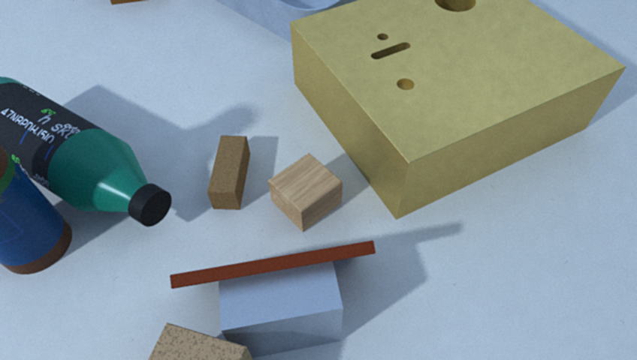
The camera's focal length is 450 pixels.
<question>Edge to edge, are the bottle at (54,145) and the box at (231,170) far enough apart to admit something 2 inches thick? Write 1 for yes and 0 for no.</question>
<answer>0</answer>
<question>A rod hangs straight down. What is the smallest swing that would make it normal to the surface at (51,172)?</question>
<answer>51 deg.</answer>
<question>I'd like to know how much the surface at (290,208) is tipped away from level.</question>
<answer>90 deg.</answer>
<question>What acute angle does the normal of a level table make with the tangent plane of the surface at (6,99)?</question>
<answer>87 deg.</answer>
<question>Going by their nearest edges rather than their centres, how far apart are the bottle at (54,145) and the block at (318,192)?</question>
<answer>3 inches.</answer>
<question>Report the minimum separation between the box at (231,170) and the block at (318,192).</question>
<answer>1 inch.</answer>
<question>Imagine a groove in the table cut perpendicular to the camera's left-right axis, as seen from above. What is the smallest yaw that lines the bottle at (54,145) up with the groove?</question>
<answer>56 deg.</answer>
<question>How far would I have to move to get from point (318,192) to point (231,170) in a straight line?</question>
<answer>3 inches.</answer>
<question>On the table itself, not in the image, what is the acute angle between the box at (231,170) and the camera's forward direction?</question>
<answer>4 deg.</answer>
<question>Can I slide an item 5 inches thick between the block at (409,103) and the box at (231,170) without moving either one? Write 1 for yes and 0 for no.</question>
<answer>0</answer>
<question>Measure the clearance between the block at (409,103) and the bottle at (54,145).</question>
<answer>6 inches.</answer>
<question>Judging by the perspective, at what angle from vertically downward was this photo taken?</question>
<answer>37 deg.</answer>
